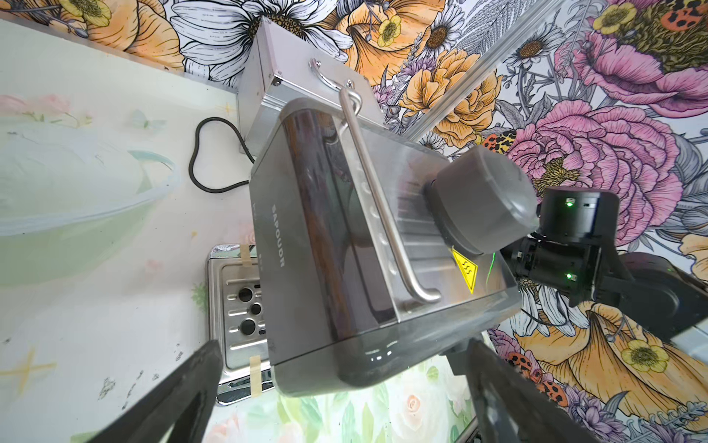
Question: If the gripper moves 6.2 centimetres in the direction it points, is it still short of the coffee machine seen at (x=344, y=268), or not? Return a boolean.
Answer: False

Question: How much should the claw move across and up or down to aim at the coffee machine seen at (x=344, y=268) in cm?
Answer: Jog 0 centimetres left and 1 centimetre up.

